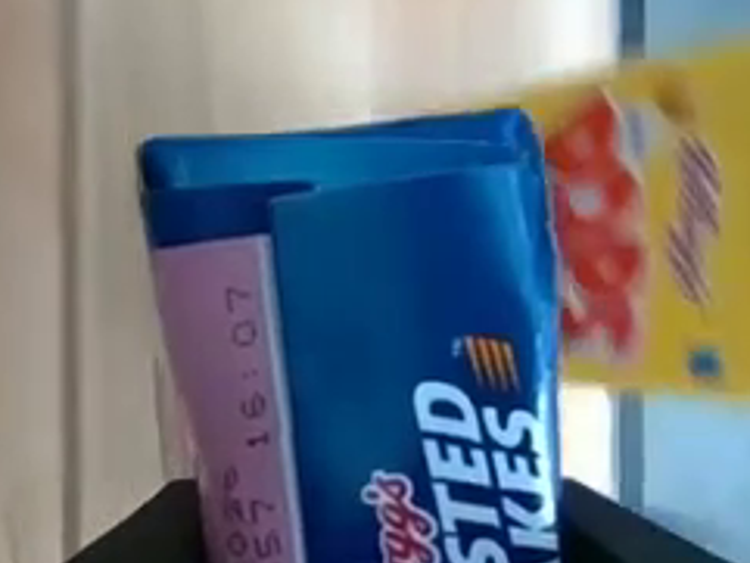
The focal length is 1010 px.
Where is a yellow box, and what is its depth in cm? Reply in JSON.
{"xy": [717, 144], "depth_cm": 20.3}
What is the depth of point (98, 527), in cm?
24.6
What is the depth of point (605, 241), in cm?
22.5
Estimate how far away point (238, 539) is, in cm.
8.5
